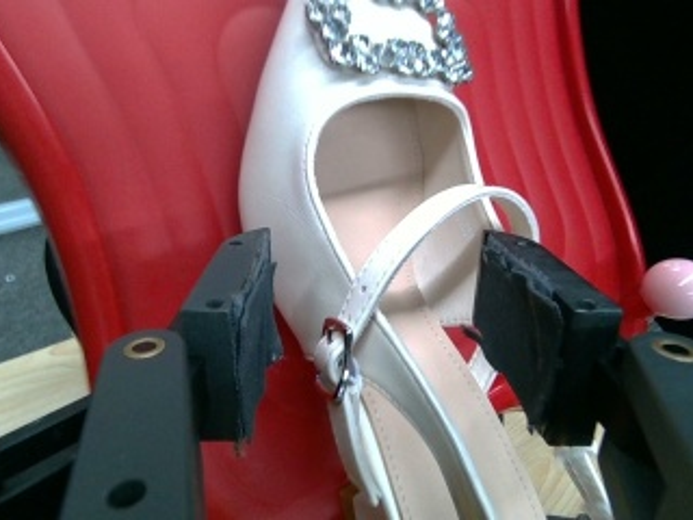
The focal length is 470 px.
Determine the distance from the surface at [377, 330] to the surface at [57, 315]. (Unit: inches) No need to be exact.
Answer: 48 in
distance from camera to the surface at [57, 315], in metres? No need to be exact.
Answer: 1.09 m
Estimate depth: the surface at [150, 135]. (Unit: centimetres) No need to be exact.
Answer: 15 cm
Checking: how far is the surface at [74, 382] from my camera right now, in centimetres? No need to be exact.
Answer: 45 cm
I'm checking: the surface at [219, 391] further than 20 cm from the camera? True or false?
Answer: false
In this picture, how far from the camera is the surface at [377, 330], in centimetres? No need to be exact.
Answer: 10 cm
